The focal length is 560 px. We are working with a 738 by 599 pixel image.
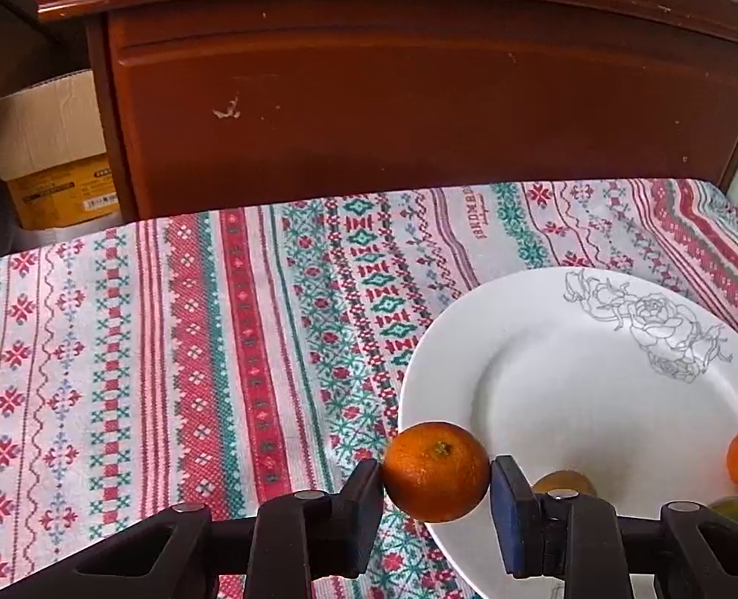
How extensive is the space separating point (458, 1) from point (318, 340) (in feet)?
0.622

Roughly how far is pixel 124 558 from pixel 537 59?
1.029 feet

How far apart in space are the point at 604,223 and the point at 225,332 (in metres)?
0.239

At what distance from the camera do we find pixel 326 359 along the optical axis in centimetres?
25.3

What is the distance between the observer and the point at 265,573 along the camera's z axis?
7.4 cm

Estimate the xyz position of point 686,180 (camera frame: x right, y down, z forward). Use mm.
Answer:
(240, -96, 370)

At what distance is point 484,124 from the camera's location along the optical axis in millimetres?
321

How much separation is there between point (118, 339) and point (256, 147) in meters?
0.130

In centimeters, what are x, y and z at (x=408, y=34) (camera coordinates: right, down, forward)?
(1.7, -14.1, 27.3)

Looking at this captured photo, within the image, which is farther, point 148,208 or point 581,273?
point 148,208

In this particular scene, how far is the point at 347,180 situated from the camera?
332 millimetres

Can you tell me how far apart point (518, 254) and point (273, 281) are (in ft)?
0.455

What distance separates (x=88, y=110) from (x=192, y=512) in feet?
1.287

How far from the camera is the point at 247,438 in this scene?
0.723 ft

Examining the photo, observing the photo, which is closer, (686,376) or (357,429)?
(357,429)

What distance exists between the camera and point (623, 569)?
69mm

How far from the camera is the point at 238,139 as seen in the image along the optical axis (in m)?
0.301

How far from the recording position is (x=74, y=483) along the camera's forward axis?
0.202m

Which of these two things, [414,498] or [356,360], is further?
[356,360]

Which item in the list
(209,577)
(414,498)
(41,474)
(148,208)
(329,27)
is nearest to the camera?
(209,577)

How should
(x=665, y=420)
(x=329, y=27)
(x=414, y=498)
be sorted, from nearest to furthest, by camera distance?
1. (x=414, y=498)
2. (x=665, y=420)
3. (x=329, y=27)

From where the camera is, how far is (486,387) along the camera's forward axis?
239mm

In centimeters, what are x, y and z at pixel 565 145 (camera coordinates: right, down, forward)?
(12.6, -10.3, 34.1)
